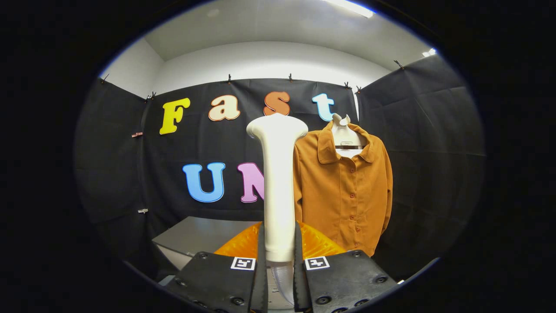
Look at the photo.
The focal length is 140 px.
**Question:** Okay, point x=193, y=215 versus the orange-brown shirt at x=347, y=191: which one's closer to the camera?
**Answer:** orange-brown shirt at x=347, y=191

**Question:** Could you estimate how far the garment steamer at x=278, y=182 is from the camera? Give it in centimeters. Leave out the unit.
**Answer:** 13

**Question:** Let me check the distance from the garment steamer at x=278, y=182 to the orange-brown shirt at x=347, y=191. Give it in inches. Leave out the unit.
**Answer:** 16

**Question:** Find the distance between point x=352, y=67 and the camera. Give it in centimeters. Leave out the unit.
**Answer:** 118

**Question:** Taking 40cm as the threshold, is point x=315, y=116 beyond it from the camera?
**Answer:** Yes.

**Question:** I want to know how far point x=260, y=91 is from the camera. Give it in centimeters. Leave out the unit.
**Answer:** 96

